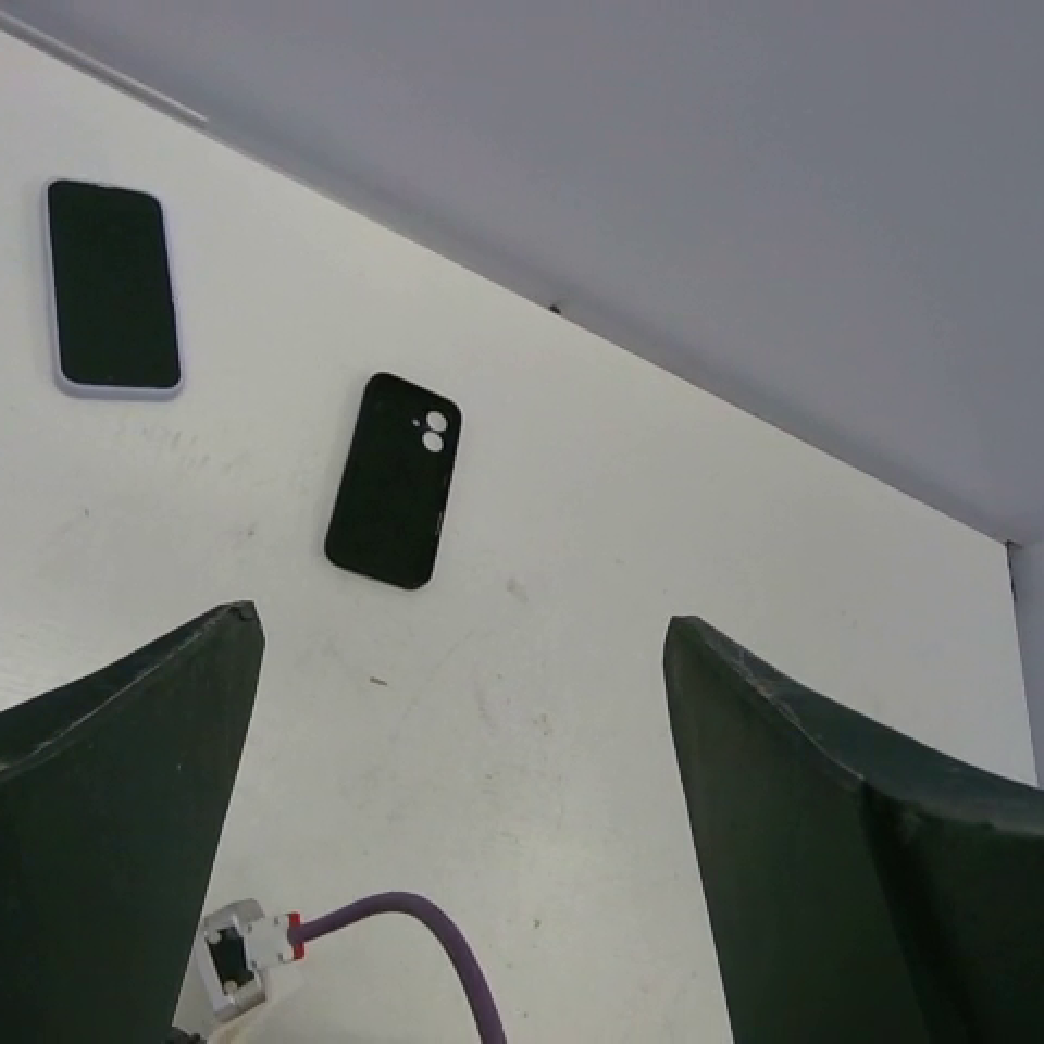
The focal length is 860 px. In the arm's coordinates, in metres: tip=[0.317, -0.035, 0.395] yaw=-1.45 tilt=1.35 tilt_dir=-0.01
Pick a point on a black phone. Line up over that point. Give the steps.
Black phone: pixel (392, 499)
Where the gripper would land: (129, 818)
Gap right in the picture ≈ 0.132 m
Gap up in the picture ≈ 0.219 m
Picture right, in the arm's axes = (cos(yaw), sin(yaw)) = (cos(-1.45), sin(-1.45)) = (0.121, -0.993)
Picture up, in the arm's axes = (-sin(yaw), cos(yaw)) = (0.993, 0.121)
Move = gap right * picture right + gap up * picture up = 0.132 * (0.121, -0.993) + 0.219 * (0.993, 0.121) = (0.233, -0.105) m
New position = tip + move = (0.317, -0.035) + (0.233, -0.105) = (0.550, -0.140) m
Length of the move = sqrt(0.233^2 + (-0.105)^2) = 0.256 m
Lined up to begin with (within 0.02 m)? 0.256 >= 0.02, so no
